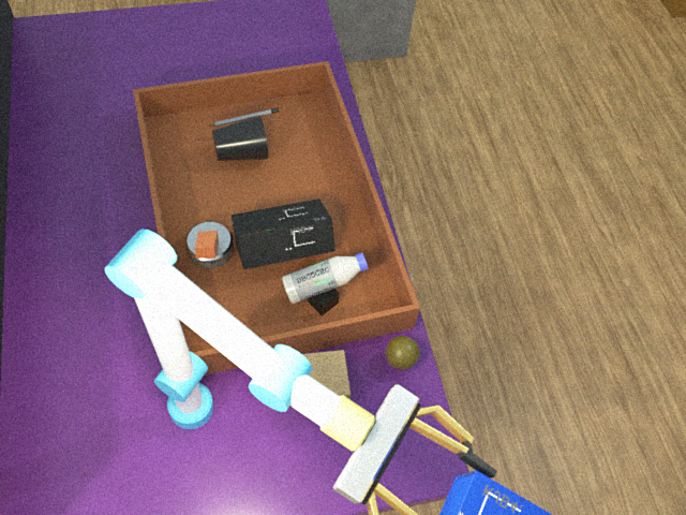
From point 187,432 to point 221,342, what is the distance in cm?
39.6

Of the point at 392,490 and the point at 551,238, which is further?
the point at 551,238

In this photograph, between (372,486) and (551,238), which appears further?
(551,238)

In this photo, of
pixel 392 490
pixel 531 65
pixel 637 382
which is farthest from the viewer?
pixel 531 65

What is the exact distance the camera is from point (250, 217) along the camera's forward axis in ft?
4.24

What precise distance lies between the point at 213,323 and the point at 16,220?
71.8 centimetres

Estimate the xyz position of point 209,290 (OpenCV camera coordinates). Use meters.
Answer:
(-0.237, 0.058, 1.287)

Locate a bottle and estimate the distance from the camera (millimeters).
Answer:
(323, 277), 1208 millimeters

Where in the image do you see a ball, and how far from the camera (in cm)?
(402, 352), 119.0 cm

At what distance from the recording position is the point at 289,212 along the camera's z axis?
1295 mm

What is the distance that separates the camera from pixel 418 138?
2.35m

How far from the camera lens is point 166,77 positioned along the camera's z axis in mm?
1561

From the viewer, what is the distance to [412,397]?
0.86 m

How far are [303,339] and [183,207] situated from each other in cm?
38.0

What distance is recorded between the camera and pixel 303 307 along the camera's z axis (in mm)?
1280

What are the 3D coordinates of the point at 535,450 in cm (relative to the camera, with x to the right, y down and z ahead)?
(48.2, 48.2, 181.6)

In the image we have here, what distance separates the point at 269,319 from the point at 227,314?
44.2 centimetres

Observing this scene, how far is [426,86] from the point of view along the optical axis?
2.48 m

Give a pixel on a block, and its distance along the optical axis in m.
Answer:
(207, 245), 1.250 m

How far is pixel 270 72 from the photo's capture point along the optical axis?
148.5 cm

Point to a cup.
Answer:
[241, 141]
